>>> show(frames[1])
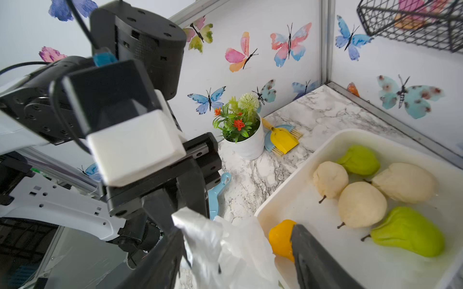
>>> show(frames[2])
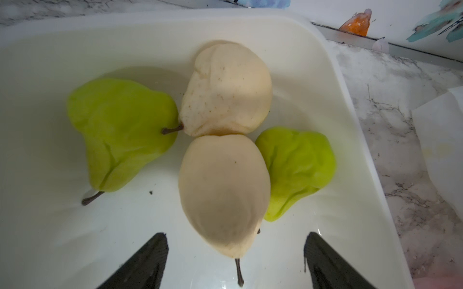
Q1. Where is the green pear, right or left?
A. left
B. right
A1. A. left

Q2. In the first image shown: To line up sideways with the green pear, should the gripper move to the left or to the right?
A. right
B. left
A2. A. right

